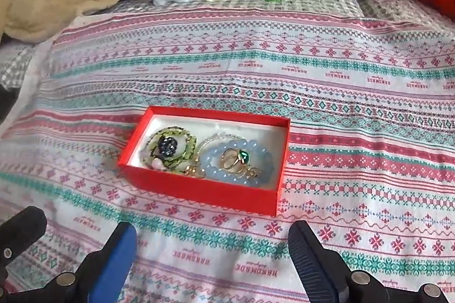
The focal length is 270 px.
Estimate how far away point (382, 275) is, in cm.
20.7
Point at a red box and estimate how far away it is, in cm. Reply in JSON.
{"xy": [199, 190], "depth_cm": 27.6}
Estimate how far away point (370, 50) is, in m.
0.374
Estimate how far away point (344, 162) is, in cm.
29.1
